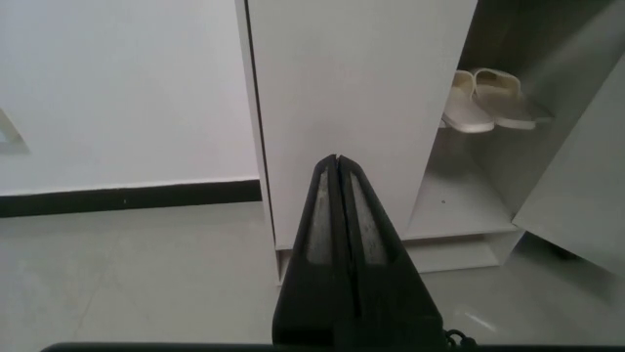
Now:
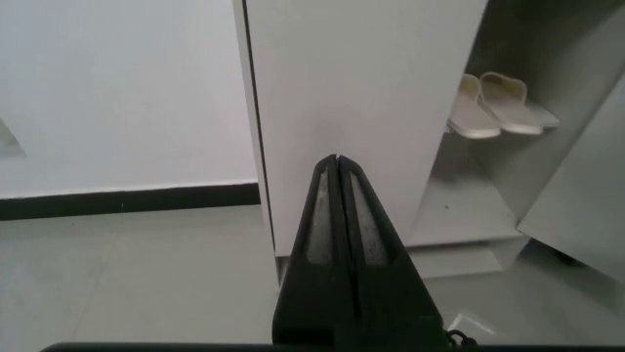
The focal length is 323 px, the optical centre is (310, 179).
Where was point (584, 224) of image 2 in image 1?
[577, 216]
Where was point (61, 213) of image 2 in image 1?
[64, 211]
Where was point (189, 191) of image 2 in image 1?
[191, 188]
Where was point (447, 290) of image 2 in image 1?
[445, 284]
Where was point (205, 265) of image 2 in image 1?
[207, 260]
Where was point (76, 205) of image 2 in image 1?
[79, 203]
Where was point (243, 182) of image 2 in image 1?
[245, 179]
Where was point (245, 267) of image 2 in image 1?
[246, 262]
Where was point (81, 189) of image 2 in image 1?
[84, 186]
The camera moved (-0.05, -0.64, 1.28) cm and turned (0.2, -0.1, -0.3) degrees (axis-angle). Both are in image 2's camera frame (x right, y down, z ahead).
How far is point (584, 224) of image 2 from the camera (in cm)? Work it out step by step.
Match in image 1: (577, 216)
Lens distortion: small
With the camera's turn undone = (577, 216) rotated by (-0.2, 0.1, 0.3) degrees = (578, 219)
Shift in x = 578 - 584 = -6 px, too small to triangulate
Depth ~ 52.6 cm
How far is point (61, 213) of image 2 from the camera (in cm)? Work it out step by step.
Match in image 1: (64, 211)
Lens distortion: small
With the camera's turn undone = (64, 211) rotated by (-0.2, 0.1, 0.3) degrees = (65, 211)
Shift in x = 65 - 61 = 4 px, too small to triangulate
Depth ~ 79.7 cm
